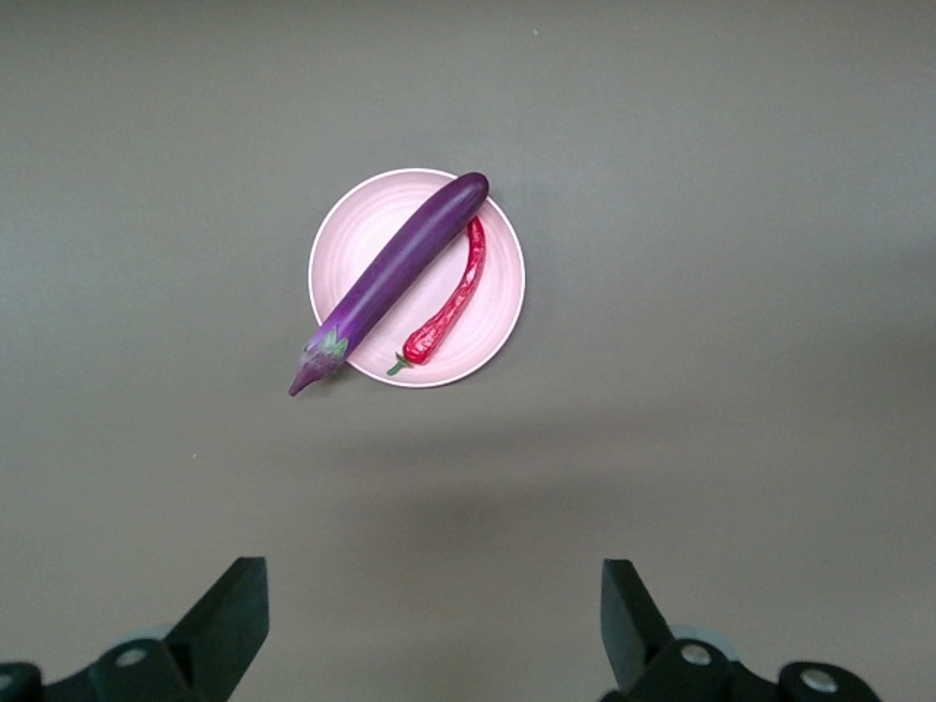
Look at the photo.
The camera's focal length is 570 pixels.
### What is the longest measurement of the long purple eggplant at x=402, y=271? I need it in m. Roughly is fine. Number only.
0.25

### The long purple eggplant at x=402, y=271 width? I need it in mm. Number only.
35

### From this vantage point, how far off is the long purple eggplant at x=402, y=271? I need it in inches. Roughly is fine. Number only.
19

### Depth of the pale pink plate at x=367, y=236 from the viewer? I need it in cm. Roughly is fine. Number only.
53

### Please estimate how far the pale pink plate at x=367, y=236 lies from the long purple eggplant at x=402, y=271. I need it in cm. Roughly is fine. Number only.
8

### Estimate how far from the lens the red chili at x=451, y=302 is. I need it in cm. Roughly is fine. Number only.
52

